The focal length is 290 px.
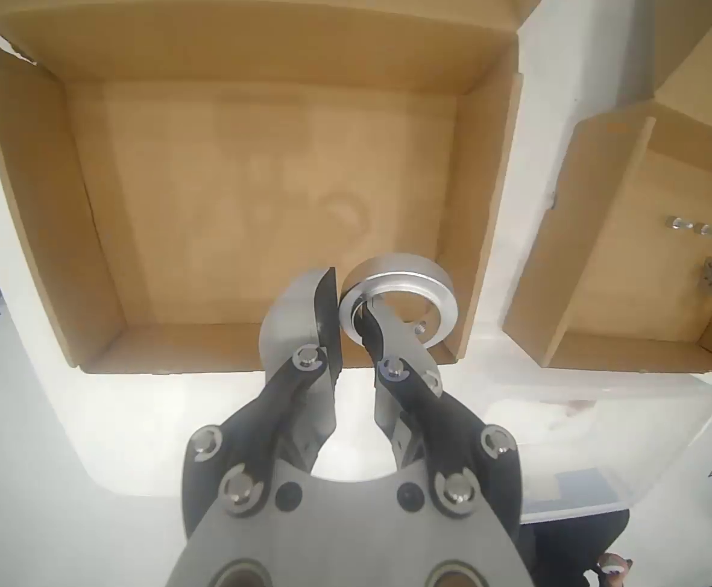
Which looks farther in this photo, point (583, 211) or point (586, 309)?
point (586, 309)

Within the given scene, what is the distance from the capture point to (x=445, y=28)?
16.2 centimetres

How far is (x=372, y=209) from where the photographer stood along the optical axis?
25.6 centimetres

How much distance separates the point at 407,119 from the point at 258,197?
0.453 feet

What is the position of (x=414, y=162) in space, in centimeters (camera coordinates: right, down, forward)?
(5.0, -11.1, 24.4)

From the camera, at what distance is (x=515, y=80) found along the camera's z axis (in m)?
0.170

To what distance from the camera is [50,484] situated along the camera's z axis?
404 millimetres

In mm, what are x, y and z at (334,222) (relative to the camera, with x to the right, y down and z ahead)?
(-19, -63, 256)

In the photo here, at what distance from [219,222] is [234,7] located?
147 mm

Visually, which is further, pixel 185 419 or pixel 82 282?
pixel 185 419

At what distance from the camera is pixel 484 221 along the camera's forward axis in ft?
0.672

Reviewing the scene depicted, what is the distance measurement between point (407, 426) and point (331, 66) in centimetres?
23.0

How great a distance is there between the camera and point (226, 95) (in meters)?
0.212

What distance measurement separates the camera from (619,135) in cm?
20.1

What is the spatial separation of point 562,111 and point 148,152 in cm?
34.8

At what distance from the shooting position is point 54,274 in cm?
19.0
